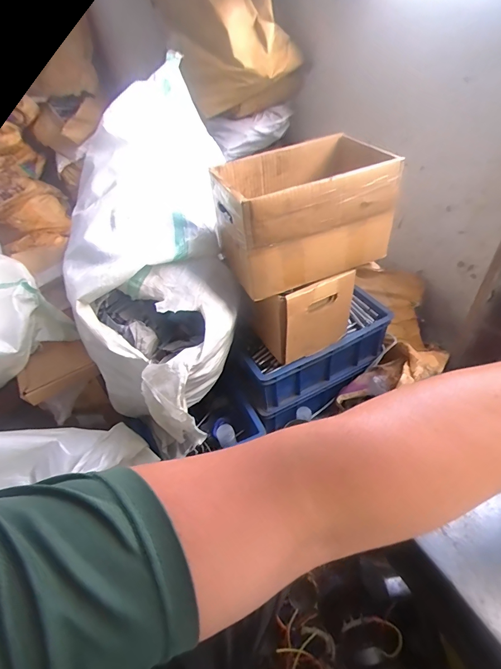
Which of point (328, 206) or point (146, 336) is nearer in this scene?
point (328, 206)

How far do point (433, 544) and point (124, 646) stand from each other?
0.383 meters

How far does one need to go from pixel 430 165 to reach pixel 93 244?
36.42 inches

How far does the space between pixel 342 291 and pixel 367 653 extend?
632 millimetres

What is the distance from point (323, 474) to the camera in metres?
0.200

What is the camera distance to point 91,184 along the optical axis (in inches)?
30.50

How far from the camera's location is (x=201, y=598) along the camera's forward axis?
188 millimetres

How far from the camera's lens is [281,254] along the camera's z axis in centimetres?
63.8

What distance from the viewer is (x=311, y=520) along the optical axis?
202 mm

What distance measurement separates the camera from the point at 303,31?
112.6 cm

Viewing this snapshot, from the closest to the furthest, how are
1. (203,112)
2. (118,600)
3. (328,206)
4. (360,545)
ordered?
1. (118,600)
2. (360,545)
3. (328,206)
4. (203,112)

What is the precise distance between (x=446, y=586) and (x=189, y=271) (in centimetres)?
72.5

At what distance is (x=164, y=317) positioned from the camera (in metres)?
0.777

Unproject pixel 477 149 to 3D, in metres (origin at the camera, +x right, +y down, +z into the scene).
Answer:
(0.575, -0.466, 0.914)

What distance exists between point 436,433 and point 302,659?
2.033 ft

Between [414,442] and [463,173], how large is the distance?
39.97 inches

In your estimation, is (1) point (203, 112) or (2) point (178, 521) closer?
(2) point (178, 521)

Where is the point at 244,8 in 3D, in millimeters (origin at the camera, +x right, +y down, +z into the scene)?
(-17, -920, 1020)

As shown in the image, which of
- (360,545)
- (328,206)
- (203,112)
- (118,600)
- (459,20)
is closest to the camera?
(118,600)

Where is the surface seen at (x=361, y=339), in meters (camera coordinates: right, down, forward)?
(0.279, 0.012, 0.906)

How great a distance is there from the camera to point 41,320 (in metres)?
0.870

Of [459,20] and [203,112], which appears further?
[203,112]

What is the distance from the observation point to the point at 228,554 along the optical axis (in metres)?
0.189
